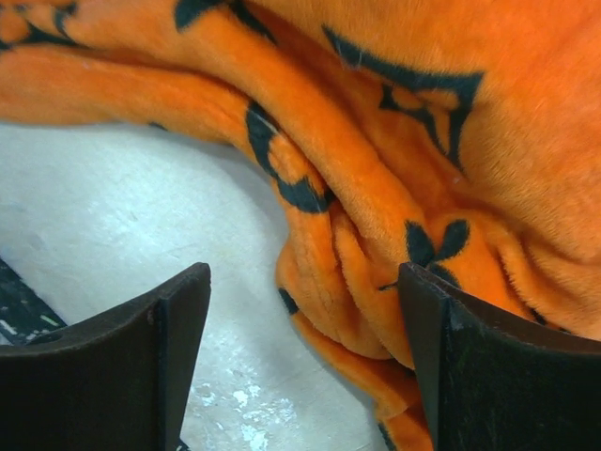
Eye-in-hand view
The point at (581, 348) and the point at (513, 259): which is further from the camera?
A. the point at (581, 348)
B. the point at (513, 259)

B. the point at (513, 259)

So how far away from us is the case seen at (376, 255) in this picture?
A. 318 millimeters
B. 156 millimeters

B. 156 millimeters

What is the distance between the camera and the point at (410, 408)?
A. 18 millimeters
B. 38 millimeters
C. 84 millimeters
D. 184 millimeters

D. 184 millimeters

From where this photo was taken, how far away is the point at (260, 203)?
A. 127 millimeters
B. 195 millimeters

B. 195 millimeters

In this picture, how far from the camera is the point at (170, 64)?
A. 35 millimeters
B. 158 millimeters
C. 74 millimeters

B. 158 millimeters

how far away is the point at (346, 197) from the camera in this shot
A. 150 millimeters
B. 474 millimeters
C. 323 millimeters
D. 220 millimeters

A. 150 millimeters

